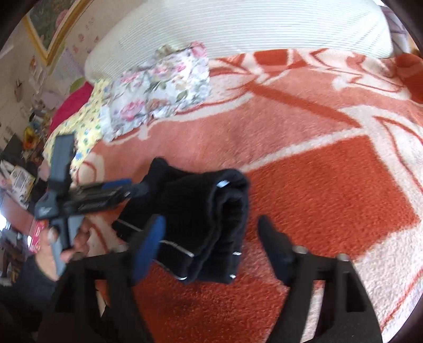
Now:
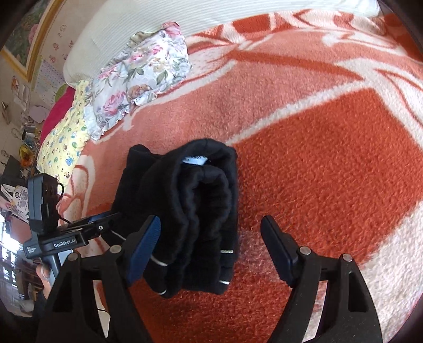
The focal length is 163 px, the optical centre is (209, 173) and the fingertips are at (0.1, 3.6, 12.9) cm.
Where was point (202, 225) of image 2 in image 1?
[222, 231]
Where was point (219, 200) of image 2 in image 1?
[237, 216]
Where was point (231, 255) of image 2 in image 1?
[238, 257]
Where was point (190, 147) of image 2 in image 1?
[225, 174]
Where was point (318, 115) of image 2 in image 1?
[316, 157]
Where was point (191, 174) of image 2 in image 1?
[224, 193]
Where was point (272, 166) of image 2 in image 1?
[273, 195]
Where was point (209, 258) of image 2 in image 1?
[222, 257]
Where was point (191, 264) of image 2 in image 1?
[208, 260]
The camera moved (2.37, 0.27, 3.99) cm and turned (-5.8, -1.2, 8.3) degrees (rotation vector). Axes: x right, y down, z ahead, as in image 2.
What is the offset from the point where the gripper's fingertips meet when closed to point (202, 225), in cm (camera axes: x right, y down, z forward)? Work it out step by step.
In image 1: (222, 231)
Lens distortion: too large to triangulate
Depth by eye ≈ 12.8 cm
Right of the camera = (x − centre x) × depth / focal length = (202 − 209) × 12.8 / 163 = -0.5 cm
Down from the camera = (y − centre y) × depth / focal length = (225 − 173) × 12.8 / 163 = 4.1 cm
From the fingertips = (right, down, depth) − fingertips = (-0.5, 4.1, 12.8) − (0.1, 3.6, 12.9) = (-0.6, 0.5, -0.1) cm
Between the fingers? yes
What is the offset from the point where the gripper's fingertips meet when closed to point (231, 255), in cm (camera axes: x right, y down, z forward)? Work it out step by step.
In image 1: (238, 257)
Lens distortion: too large to triangulate
Depth by eye ≈ 12.1 cm
Right of the camera ≈ 1.8 cm
Down from the camera ≈ 6.7 cm
From the fingertips = (right, down, depth) − fingertips = (1.8, 6.7, 12.1) − (0.1, 3.6, 12.9) = (1.7, 3.1, -0.8) cm
Between the fingers? no
